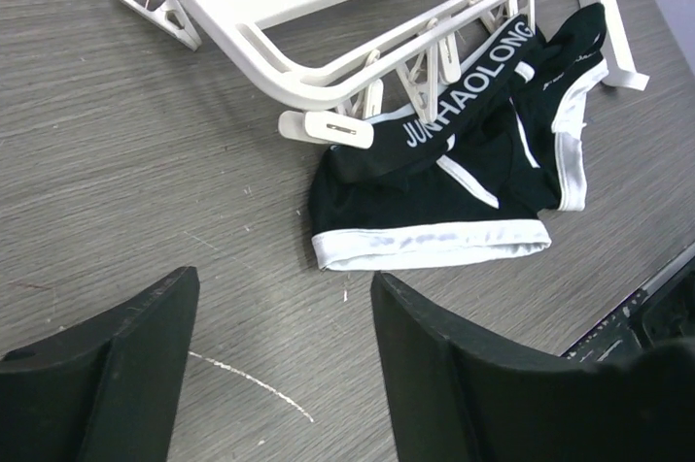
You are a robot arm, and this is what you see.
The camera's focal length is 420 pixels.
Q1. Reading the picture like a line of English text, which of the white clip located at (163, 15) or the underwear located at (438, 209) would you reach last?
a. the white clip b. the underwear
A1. b

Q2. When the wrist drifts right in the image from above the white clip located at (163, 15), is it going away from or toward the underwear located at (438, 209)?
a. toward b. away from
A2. a

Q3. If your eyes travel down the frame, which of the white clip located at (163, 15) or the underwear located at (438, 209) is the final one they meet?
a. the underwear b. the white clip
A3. a

